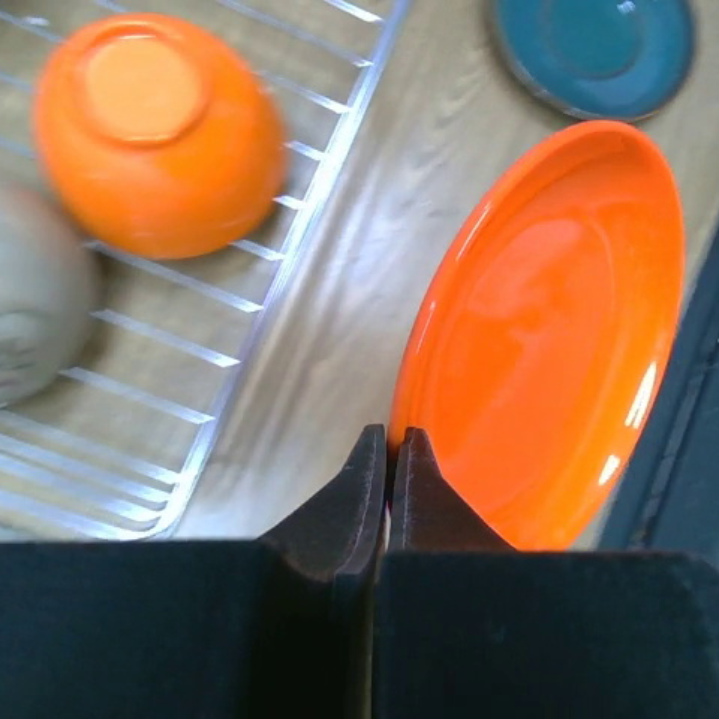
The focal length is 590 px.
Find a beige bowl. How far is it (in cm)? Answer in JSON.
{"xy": [18, 273], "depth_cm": 23.2}
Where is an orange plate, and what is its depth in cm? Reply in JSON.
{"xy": [537, 355], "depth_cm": 18.8}
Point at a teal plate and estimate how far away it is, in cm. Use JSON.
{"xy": [601, 59], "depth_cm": 37.5}
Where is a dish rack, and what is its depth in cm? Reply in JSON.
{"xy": [98, 457], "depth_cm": 29.4}
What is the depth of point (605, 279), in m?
0.197
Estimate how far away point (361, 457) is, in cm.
11.9
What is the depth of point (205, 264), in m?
0.316
